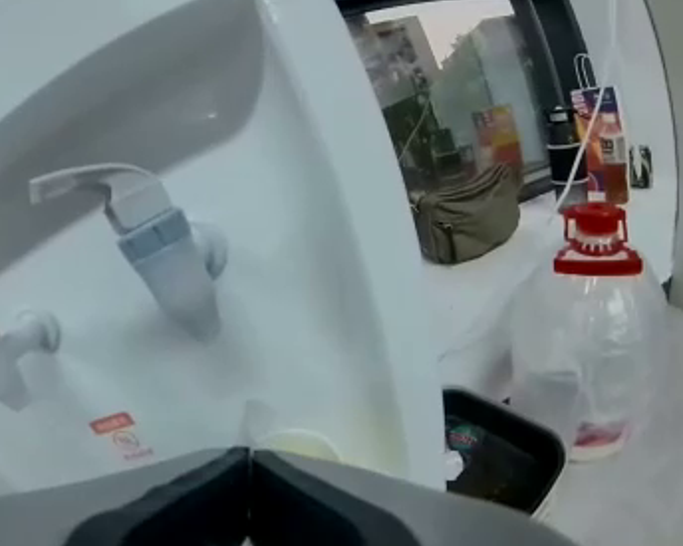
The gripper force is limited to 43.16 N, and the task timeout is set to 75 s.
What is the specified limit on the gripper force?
The gripper force is limited to 43.16 N.

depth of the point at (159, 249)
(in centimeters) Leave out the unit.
8.4

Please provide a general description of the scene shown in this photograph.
The photograph shows the front of a white dispenser with lever taps, seen above the dark tips of a gripper. To its right is a pale surface holding several items, including a clear container, a dark bin-like tray and a bag. A window with a dark frame is visible in the background.

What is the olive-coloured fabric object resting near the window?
A bag.

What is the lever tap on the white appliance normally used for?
Dispensing water or another liquid.

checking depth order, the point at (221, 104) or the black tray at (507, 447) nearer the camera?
point at (221, 104)

